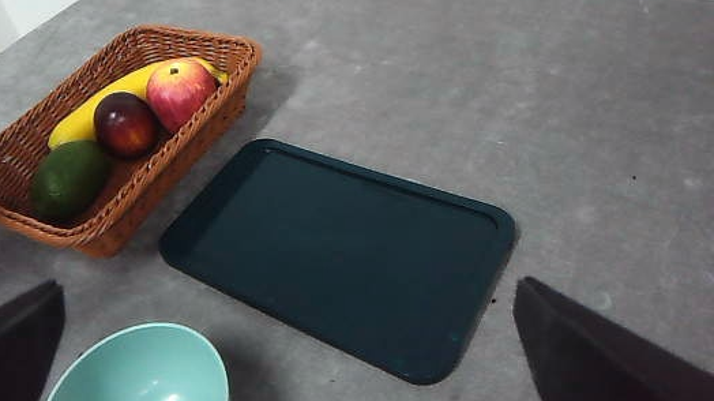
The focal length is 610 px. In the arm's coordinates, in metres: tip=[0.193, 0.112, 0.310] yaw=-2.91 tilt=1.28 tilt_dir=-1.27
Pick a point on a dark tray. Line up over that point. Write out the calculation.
Dark tray: at (339, 255)
Going straight down, the gripper lands: below the image
Error right in the image ≈ -0.020 m
Error up in the image ≈ 0.253 m
Image right, in the arm's axes = (cos(yaw), sin(yaw)) = (cos(-2.91), sin(-2.91)) = (-0.973, -0.230)
Image up, in the arm's axes = (-sin(yaw), cos(yaw)) = (0.230, -0.973)
Move = error right × image right + error up × image up = -0.020 × (-0.973, -0.230) + 0.253 × (0.230, -0.973) = (0.078, -0.242) m
Target = tip + move = (0.193, 0.112) + (0.078, -0.242) = (0.271, -0.130) m
Length of the move = √(0.078² + (-0.242)²) = 0.254 m
Lined up before the move (within 0.02 m)? 0.254 ≥ 0.02, so no
